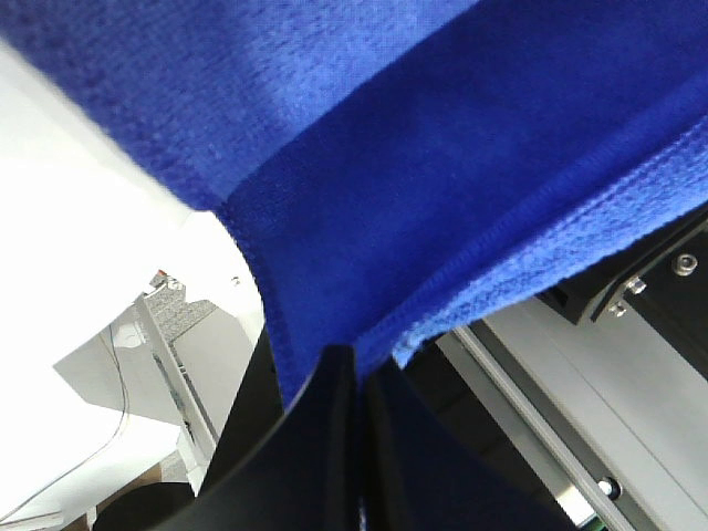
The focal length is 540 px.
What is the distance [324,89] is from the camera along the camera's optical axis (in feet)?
0.33

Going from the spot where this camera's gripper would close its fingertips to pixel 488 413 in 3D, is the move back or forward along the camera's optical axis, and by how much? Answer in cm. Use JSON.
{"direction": "forward", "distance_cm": 21.6}

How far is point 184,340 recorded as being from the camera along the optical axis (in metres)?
1.63

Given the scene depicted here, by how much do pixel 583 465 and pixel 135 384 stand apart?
72.5 centimetres

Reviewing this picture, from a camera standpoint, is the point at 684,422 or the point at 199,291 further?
the point at 199,291

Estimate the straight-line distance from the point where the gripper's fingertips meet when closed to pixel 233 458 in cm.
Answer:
17.2

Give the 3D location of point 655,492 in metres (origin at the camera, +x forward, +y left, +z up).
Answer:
(0.321, -0.177, -0.147)

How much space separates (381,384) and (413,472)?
0.03 metres

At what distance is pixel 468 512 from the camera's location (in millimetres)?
61

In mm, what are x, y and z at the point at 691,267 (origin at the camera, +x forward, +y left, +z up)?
(251, -154, -12)

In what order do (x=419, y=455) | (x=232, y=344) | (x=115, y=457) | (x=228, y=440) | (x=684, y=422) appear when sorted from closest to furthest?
(x=419, y=455) → (x=228, y=440) → (x=684, y=422) → (x=115, y=457) → (x=232, y=344)

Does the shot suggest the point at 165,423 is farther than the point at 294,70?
Yes

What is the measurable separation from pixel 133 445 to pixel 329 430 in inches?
31.99

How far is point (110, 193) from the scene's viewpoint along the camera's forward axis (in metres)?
0.09

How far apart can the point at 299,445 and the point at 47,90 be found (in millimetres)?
60

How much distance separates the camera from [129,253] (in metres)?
0.11

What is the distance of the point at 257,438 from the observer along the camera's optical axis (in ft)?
0.88

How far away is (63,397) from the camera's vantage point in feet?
2.02

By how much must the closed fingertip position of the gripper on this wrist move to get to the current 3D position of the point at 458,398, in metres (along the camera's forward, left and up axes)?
(0.223, -0.067, -0.067)

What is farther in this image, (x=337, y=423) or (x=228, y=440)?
(x=228, y=440)

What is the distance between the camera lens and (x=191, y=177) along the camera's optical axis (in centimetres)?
10.1

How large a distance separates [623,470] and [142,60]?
0.36 metres

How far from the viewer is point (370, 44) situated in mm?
98

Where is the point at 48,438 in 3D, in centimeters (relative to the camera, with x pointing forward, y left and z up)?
(64.0, 35.3, -22.9)

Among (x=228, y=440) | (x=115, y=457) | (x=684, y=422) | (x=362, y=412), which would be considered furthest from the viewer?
(x=115, y=457)

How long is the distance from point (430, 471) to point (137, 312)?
1310 millimetres

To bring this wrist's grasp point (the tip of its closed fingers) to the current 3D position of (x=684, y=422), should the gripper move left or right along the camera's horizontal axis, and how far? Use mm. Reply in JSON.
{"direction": "right", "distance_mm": 195}
